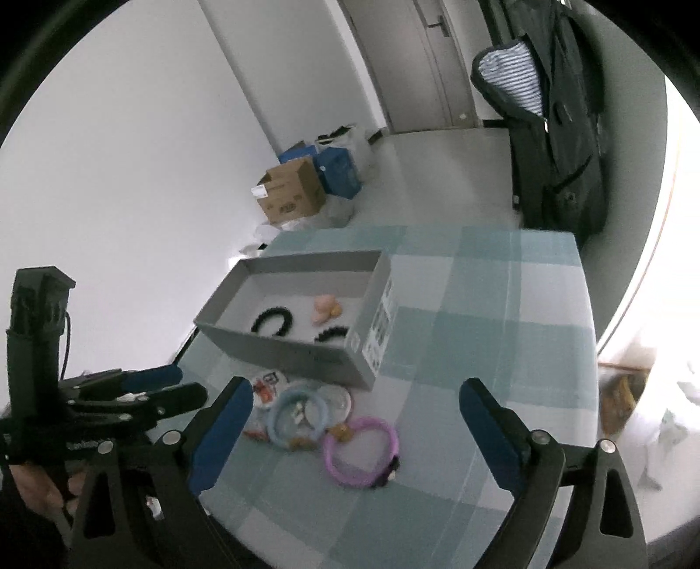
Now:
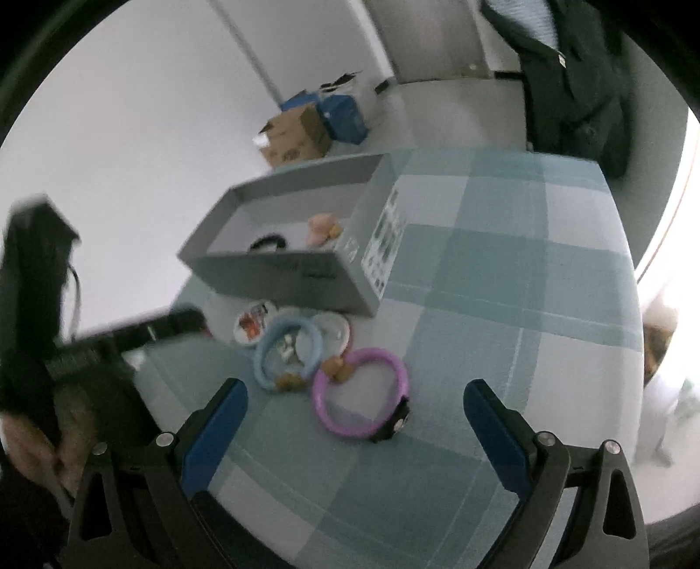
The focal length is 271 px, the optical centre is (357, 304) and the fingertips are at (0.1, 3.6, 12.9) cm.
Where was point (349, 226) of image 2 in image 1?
[353, 323]
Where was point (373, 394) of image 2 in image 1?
[370, 452]
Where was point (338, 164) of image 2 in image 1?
[342, 254]
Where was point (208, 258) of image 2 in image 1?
[222, 331]
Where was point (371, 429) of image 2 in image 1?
[369, 479]
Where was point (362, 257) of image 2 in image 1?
[363, 346]
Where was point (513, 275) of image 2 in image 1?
[488, 354]
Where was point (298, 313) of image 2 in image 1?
[306, 385]
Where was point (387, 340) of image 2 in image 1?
[382, 410]
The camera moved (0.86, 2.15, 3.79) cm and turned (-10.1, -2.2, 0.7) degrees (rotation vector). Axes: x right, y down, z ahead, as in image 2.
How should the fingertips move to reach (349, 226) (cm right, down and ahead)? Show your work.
Match in image 1: (353, 323)
Lens distortion: small
Without the rotation = (353, 323) rotated by (10.1, 2.2, -0.7) degrees = (363, 275)
Shift in y = 275 - 226 = 49 px
Pixels from centre = 275 - 304 = -29 px
Depth = (focal length × move down - pixels from centre × move ahead) / shift = (271 × 2.15 - (-29) × 3.79) / 49 = (582.65 - (-109.91)) / 49 = 692.56 / 49 = 14.1 cm
Right of the camera = (x - centre x) × depth / focal length = (349 - 357) × 14.1 / 271 = -0.4 cm
Down from the camera = (y - centre y) × depth / focal length = (226 - 304) × 14.1 / 271 = -4.1 cm
From the fingertips = (right, down, depth) - fingertips = (-0.4, -4.1, 14.1) - (0.1, 3.6, 12.9) = (-0.5, -7.7, 1.2) cm
If I closed now, would that point be between the fingertips? no
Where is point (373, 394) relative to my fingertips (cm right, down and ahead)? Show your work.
Match in image 1: (370, 452)
Lens distortion: too large to triangulate
Depth ≈ 14.3 cm
Right of the camera ≈ 0.9 cm
Down from the camera ≈ 5.0 cm
From the fingertips = (right, down, depth) - fingertips = (0.9, 5.0, 14.3) - (0.1, 3.6, 12.9) = (0.8, 1.4, 1.4) cm
If I closed now, would that point be between the fingertips? maybe
